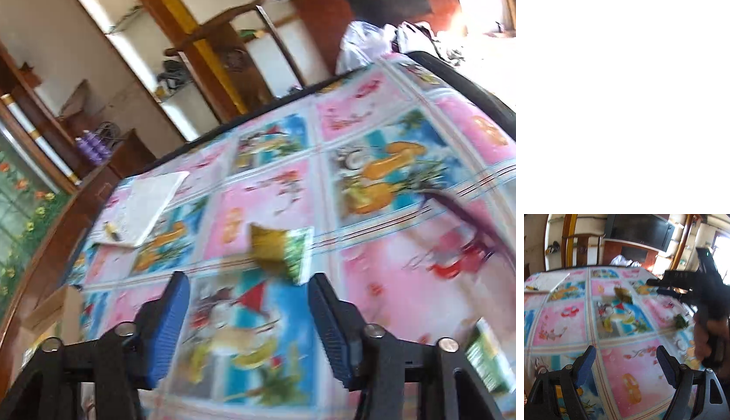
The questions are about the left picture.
Tell me how far into the scene the gold-and-green snack packet at <279, 251> sits, measured from the camera. Tell me briefly.
About 21.6 cm from the camera.
closer to camera: pixel <325, 254> or pixel <80, 120>? Answer in a sentence.
That's pixel <325, 254>.
How far off is pixel <395, 309> from whoever took this picture? Tell me briefly.
Maybe 15.4 cm.
